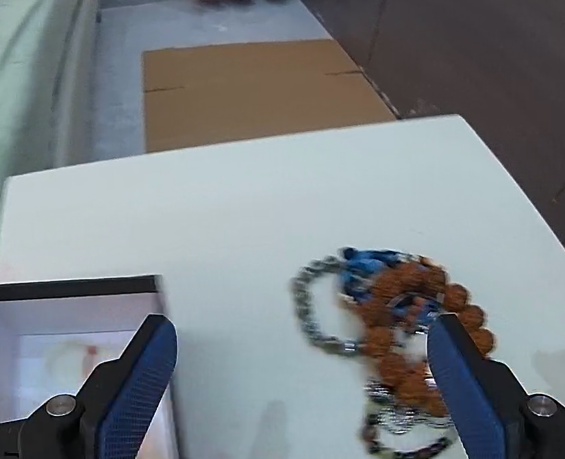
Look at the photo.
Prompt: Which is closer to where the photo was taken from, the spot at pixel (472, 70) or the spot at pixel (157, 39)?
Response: the spot at pixel (472, 70)

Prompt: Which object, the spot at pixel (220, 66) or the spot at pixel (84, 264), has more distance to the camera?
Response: the spot at pixel (220, 66)

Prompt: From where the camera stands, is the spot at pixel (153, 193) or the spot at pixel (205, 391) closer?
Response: the spot at pixel (205, 391)

